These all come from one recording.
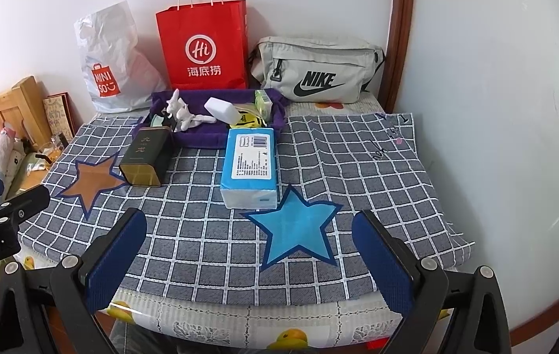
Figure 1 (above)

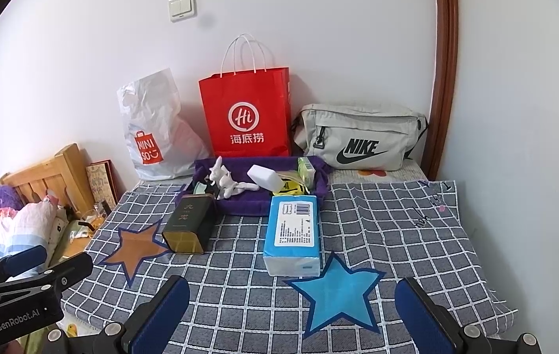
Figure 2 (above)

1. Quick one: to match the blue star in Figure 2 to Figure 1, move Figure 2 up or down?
up
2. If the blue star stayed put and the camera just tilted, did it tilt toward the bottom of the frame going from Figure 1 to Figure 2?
no
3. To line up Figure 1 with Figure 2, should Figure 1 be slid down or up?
down
